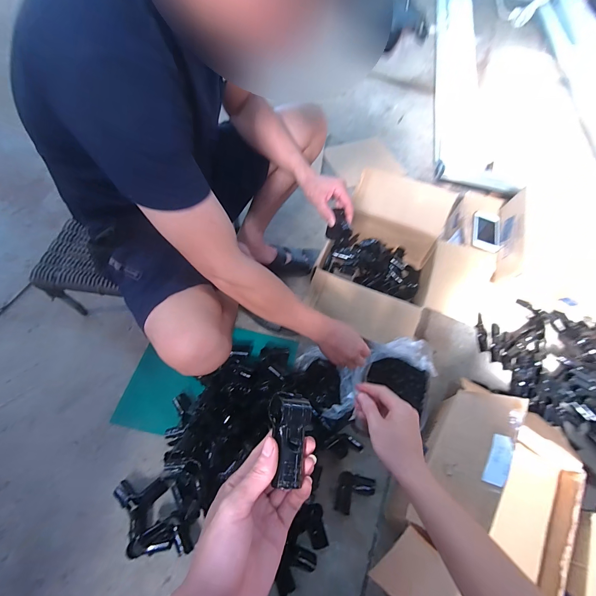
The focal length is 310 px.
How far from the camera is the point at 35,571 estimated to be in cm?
60.1

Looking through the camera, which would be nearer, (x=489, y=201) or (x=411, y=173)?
(x=489, y=201)

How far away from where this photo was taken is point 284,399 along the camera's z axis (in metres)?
0.312

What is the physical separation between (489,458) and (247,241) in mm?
767

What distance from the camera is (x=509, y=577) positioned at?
31.8 cm

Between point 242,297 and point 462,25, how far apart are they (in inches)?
82.30

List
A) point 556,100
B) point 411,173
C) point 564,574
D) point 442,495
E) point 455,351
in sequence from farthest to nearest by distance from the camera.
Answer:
point 556,100 > point 411,173 > point 455,351 > point 564,574 > point 442,495

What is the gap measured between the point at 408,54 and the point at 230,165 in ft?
5.748

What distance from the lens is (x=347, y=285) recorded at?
806mm

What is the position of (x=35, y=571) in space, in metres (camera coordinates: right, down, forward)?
(-0.513, 0.535, 0.600)

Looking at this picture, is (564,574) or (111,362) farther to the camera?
(111,362)

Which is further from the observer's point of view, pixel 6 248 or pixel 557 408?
pixel 6 248

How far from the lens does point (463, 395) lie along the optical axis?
682mm

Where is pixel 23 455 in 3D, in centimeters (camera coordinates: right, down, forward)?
(-63.0, 36.2, 70.4)

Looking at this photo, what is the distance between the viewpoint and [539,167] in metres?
1.414

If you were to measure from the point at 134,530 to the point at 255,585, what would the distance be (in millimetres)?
539

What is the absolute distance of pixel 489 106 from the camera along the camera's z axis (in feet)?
5.456

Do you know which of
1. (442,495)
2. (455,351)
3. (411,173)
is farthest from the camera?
(411,173)

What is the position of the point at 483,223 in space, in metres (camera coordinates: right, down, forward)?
(0.609, -0.246, 1.010)

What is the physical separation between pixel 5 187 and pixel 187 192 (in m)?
1.165

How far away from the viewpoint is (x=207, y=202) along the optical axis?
0.460 metres

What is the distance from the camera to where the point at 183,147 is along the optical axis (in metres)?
0.429

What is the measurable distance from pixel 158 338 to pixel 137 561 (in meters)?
0.490
